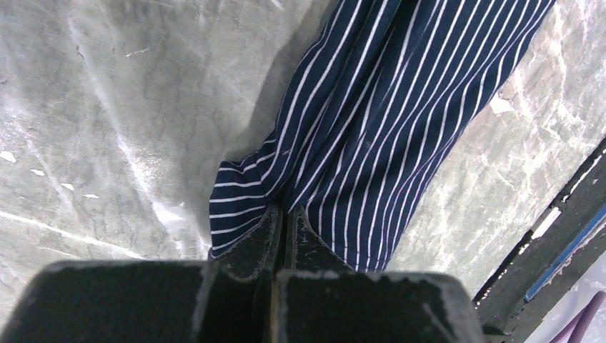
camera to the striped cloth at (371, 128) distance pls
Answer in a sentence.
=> The striped cloth at (371, 128) sits 14.2 cm from the camera.
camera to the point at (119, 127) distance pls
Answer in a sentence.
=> The point at (119, 127) sits 11.7 cm from the camera.
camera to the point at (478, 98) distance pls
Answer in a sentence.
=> The point at (478, 98) sits 15.2 cm from the camera.
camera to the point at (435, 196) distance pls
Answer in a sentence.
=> The point at (435, 196) sits 19.2 cm from the camera.
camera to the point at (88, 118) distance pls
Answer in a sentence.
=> The point at (88, 118) sits 11.3 cm from the camera.
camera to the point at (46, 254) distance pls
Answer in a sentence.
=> The point at (46, 254) sits 13.1 cm from the camera.
